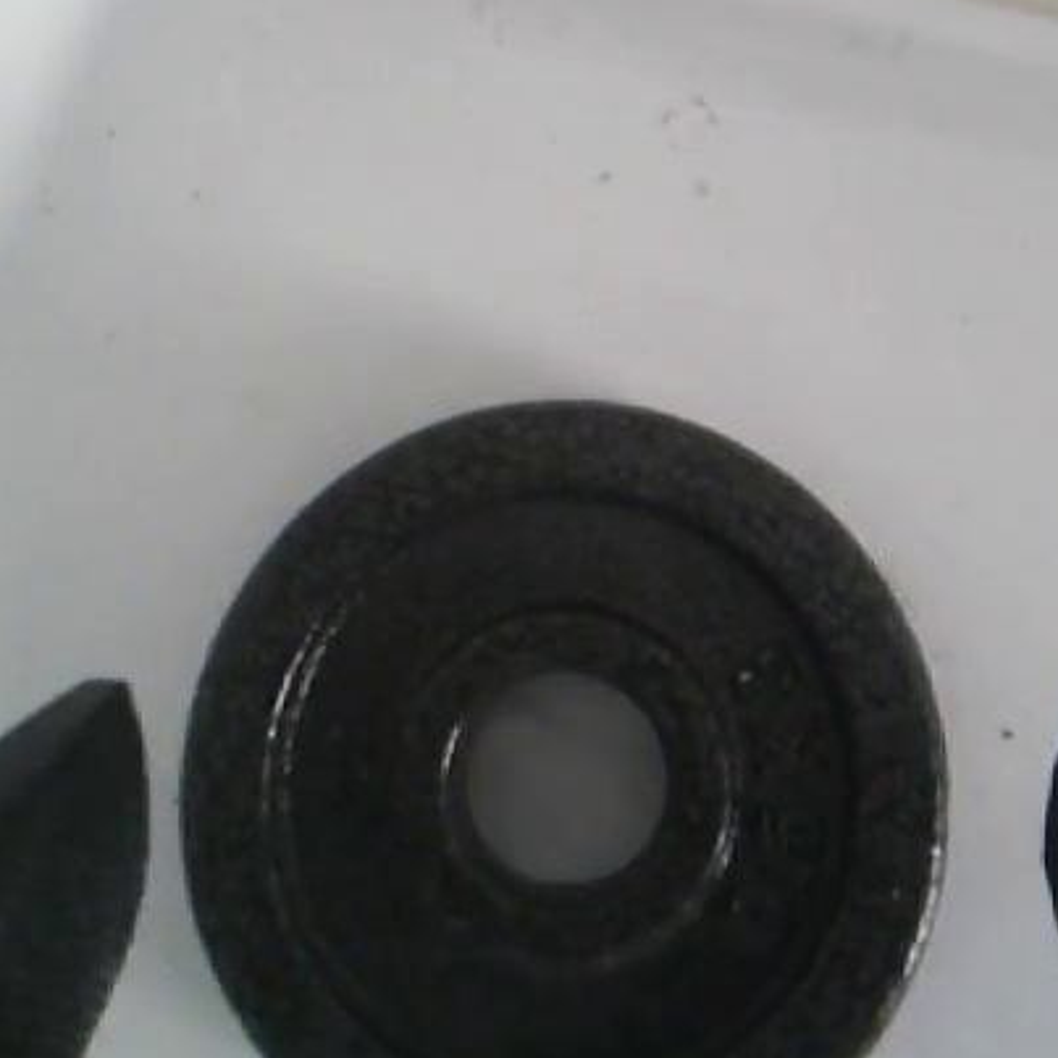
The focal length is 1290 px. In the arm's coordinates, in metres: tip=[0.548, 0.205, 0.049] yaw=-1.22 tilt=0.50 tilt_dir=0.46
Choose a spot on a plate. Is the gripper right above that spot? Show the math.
Plate: pixel (817, 718)
Where the gripper would land: (623, 732)
Offset right in the image ~ 0.022 m
Offset up in the image ~ 0.003 m
Image right, in the arm's axes = (cos(yaw), sin(yaw)) = (cos(-1.22), sin(-1.22)) = (0.344, -0.939)
Image up, in the arm's axes = (-sin(yaw), cos(yaw)) = (0.939, 0.344)
Move = offset right * image right + offset up * image up = 0.022 * (0.344, -0.939) + 0.003 * (0.939, 0.344) = (0.010, -0.020) m
Target = tip + move = (0.548, 0.205) + (0.010, -0.020) = (0.558, 0.185) m
Distance to move = sqrt(0.010**2 + (-0.020)**2) = 0.022 m
Lined up (within 0.02 m)? 0.022 >= 0.02, so no
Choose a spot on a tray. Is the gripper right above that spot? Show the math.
Tray: pixel (571, 195)
Where the gripper would land: (623, 732)
Offset right in the image ~ -0.009 m
Offset up in the image ~ 0.071 m
Image right, in the arm's axes = (cos(yaw), sin(yaw)) = (cos(-1.22), sin(-1.22)) = (0.344, -0.939)
Image up, in the arm's axes = (-sin(yaw), cos(yaw)) = (0.939, 0.344)
Move = offset right * image right + offset up * image up = -0.009 * (0.344, -0.939) + 0.071 * (0.939, 0.344) = (0.064, 0.033) m
Target = tip + move = (0.548, 0.205) + (0.064, 0.033) = (0.612, 0.238) m
Distance to move = sqrt(0.064**2 + 0.033**2) = 0.072 m
Lined up (within 0.02 m)? 0.072 >= 0.02, so no
